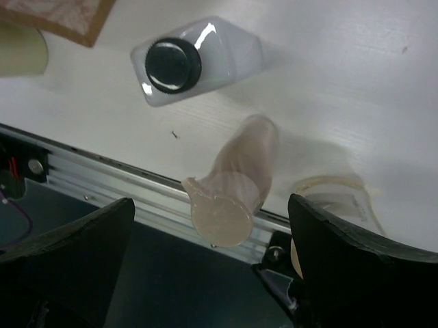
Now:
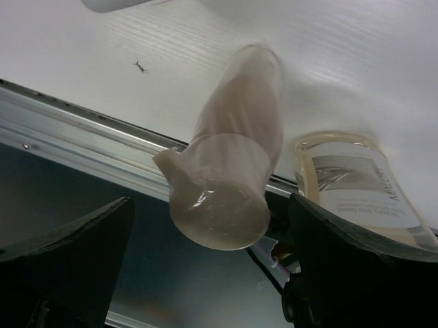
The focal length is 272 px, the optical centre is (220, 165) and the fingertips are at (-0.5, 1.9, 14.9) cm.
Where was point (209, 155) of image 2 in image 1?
[216, 183]
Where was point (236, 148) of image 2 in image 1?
[233, 179]
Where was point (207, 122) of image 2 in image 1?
[216, 165]
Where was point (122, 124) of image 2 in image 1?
[159, 178]
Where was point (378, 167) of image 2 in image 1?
[356, 200]
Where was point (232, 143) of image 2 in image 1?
[230, 176]
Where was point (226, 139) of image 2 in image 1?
[227, 174]
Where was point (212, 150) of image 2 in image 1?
[218, 180]
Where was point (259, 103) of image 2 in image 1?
[251, 152]
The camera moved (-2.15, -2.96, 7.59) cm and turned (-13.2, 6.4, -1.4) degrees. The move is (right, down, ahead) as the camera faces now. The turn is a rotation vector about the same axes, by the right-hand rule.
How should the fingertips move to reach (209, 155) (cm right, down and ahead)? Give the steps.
Match in image 1: (216, 183)
Lens distortion: small
Corrected for the turn = (216, 183) rotated by (13.2, -6.4, 1.4) degrees = (185, 119)
Disparity in y = 119 - 155 = -36 px
Pixels from centre = 119 - 165 = -46 px
Depth = (focal length * move down - pixels from centre * move ahead) / disparity = (272 * (-2.96) - (-46) * 7.59) / (-36) = (-805.12 - (-349.14)) / (-36) = -455.98 / (-36) = 12.7 cm
Right of the camera = (x - centre x) * depth / focal length = (209 - 220) * 12.7 / 272 = -0.5 cm
Down from the camera = (y - centre y) * depth / focal length = (155 - 165) * 12.7 / 272 = -0.5 cm
From the fingertips = (right, down, depth) - fingertips = (-0.5, -0.5, 12.7) - (-0.5, 1.9, 14.9) = (0.0, -2.4, -2.2) cm
Between the fingers? no
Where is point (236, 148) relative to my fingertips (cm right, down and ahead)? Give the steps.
Match in image 1: (233, 179)
Lens distortion: small
Corrected for the turn = (233, 179) rotated by (13.2, -6.4, 1.4) degrees = (203, 116)
Disparity in x = 203 - 236 = -33 px
Pixels from centre = 203 - 220 = -17 px
Depth = (focal length * move right - pixels from centre * move ahead) / disparity = (272 * (-2.15) - (-17) * 7.59) / (-33) = (-584.8 - (-129.03)) / (-33) = -455.77 / (-33) = 13.8 cm
Right of the camera = (x - centre x) * depth / focal length = (236 - 220) * 13.8 / 272 = 0.8 cm
Down from the camera = (y - centre y) * depth / focal length = (148 - 165) * 13.8 / 272 = -0.9 cm
From the fingertips = (right, down, depth) - fingertips = (0.8, -0.9, 13.8) - (-0.5, 1.9, 14.9) = (1.3, -2.8, -1.1) cm
Between the fingers? no
